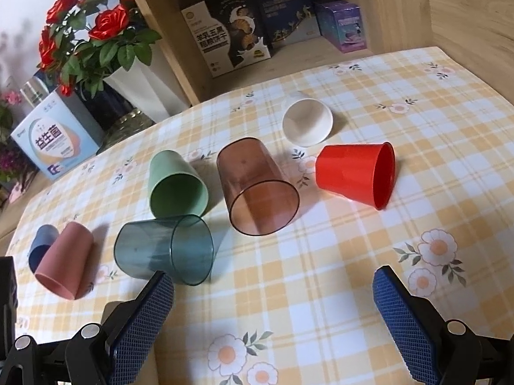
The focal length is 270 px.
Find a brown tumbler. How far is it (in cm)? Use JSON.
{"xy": [261, 201], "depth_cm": 25.6}
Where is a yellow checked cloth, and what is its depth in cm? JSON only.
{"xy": [281, 368], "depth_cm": 19.2}
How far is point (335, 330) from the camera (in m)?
0.200
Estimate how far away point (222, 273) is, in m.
0.267
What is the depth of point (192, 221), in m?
0.257
